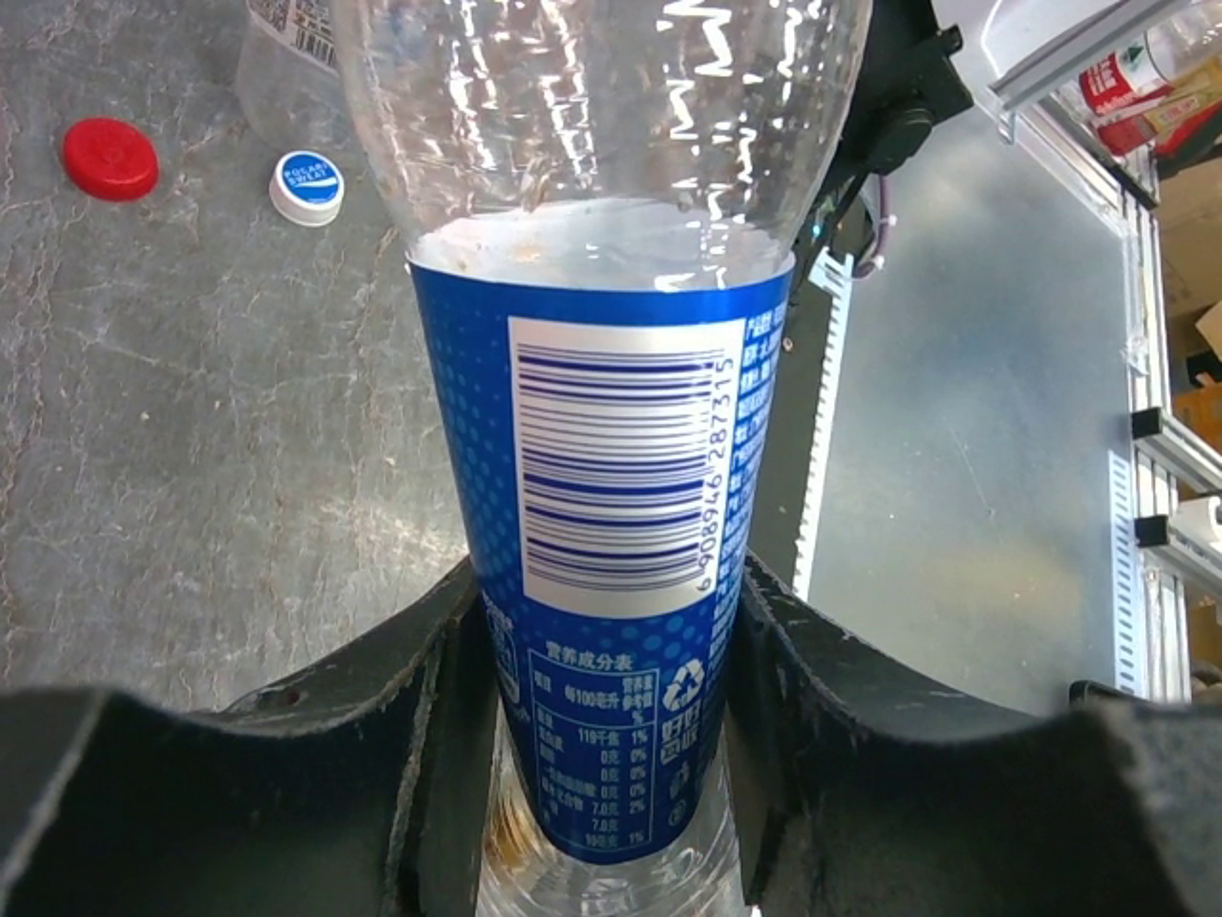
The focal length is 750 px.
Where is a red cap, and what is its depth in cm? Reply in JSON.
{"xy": [107, 153], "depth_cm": 29.5}
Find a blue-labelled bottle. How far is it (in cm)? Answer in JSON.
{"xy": [596, 167], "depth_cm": 8.0}
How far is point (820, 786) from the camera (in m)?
0.065
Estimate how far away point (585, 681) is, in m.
0.101
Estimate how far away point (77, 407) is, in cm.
27.9
